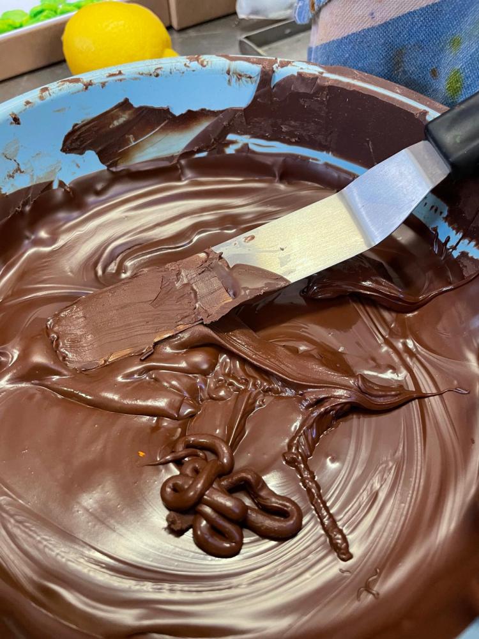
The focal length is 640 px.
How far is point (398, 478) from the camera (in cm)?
24.6
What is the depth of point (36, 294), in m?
0.289
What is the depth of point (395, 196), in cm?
26.3
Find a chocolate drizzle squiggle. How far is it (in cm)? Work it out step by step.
Location: (218, 501)
Endpoints: (158, 459), (290, 537)
Size in pixels = sqrt((290 - 158)^2 + (537 - 459)^2) = 153 px
Physical size ≈ 5.5 cm
Distance from the camera = focal length * physical size / size in pixels = 640 * 5.5 / 153 = 23.0 cm
